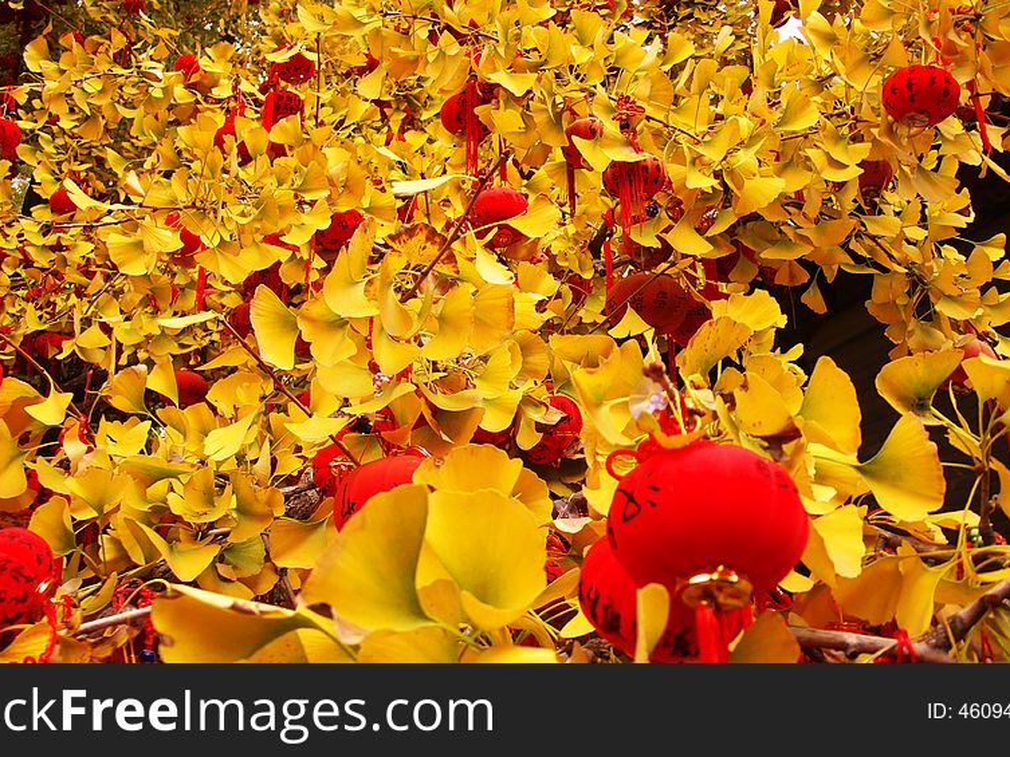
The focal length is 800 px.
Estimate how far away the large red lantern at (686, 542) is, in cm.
33.5
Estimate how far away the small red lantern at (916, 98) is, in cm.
79.9
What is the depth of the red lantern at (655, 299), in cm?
91.0
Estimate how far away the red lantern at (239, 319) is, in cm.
112.1
